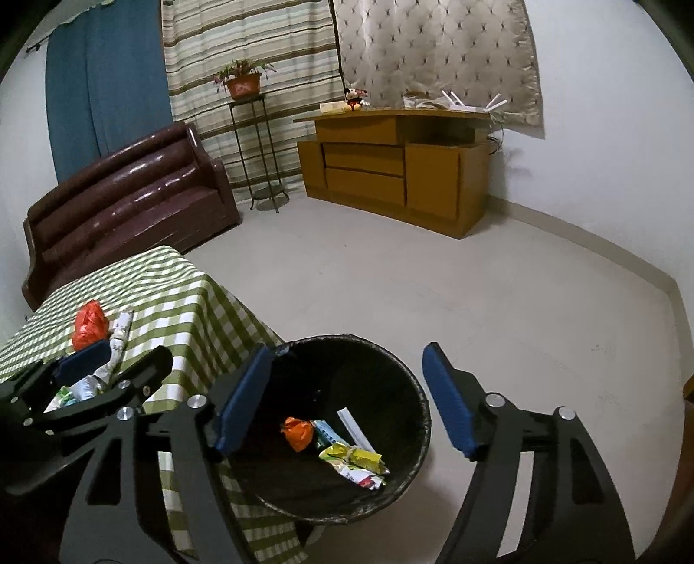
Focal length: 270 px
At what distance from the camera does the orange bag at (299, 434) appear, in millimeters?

~297 mm

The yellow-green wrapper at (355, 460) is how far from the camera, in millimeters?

~268 mm

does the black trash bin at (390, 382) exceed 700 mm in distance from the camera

No

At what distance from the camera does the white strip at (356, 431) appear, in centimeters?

~29.2 cm

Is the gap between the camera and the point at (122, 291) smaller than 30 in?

Yes

